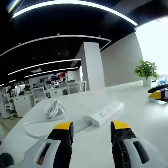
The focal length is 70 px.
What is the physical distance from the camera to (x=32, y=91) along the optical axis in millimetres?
1921

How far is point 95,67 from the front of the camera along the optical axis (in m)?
3.303

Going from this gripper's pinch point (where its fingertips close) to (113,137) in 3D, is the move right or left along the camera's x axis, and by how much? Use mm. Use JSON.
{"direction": "right", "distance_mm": 27}

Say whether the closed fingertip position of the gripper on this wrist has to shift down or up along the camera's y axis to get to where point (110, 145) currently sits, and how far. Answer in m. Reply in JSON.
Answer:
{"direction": "down", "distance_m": 0.096}

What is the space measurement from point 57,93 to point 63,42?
239.6cm

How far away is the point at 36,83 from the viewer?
15.337 ft

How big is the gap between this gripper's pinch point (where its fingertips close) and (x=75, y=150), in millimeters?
114

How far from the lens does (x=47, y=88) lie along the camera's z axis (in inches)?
102.38

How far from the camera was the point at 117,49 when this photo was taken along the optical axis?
8.996 feet

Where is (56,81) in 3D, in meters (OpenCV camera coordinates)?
(-1.995, -0.207, 5.186)

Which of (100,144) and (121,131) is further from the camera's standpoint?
(100,144)

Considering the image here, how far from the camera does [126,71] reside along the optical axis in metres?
2.527

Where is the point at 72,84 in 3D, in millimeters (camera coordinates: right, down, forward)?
(-255, 19, 1700)

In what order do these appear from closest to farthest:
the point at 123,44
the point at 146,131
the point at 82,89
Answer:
the point at 146,131
the point at 82,89
the point at 123,44

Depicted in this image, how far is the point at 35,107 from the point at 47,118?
0.331 meters

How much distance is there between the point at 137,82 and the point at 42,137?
5.222ft

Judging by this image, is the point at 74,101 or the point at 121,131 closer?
the point at 121,131

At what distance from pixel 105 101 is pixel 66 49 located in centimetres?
387.4

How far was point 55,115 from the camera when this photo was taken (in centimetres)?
33.5

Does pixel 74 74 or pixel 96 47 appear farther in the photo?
pixel 74 74

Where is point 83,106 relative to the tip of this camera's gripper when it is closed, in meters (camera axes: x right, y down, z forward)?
(-0.012, 0.088, 0.334)

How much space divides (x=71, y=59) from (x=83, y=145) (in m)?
5.064

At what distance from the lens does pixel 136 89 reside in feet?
2.133

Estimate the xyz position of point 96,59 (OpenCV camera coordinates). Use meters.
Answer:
(0.584, -1.132, 3.317)

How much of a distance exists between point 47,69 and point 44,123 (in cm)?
553.3

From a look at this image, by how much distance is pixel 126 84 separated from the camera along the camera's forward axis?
108.8 centimetres

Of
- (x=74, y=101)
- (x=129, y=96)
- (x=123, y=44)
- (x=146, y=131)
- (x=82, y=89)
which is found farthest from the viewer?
(x=123, y=44)
